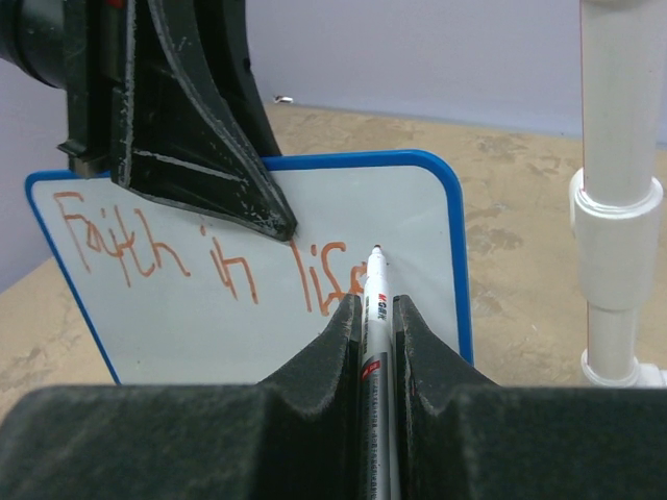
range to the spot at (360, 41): 68.6 centimetres
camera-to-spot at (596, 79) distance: 14.1 centimetres
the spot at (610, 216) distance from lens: 16.9 centimetres
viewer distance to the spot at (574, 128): 53.7 centimetres
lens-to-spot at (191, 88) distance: 19.2 centimetres
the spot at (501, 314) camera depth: 36.9 centimetres
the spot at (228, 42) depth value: 20.9 centimetres
